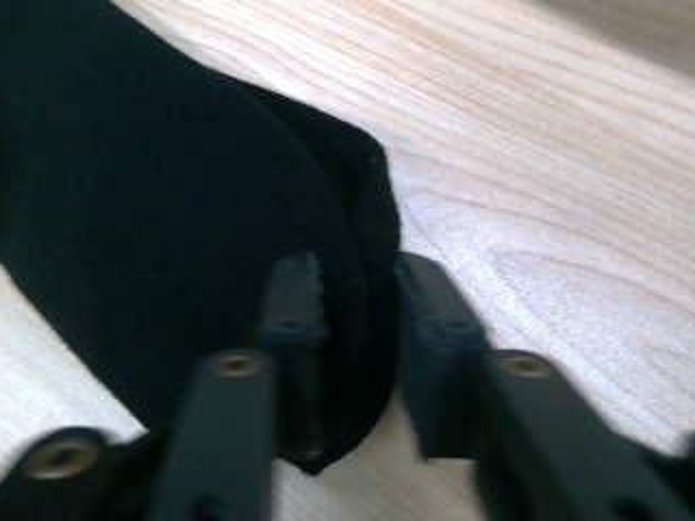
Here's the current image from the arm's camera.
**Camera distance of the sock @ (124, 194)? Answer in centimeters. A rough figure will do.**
Estimated at 12 centimeters.

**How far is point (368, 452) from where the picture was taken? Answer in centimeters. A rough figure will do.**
It's roughly 11 centimeters from the lens.

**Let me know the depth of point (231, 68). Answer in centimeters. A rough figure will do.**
It's 14 centimeters away.

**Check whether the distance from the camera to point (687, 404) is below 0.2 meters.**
Yes

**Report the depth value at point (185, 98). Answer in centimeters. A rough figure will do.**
Roughly 12 centimeters from the viewpoint.

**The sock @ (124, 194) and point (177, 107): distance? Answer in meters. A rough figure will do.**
approx 0.03 meters

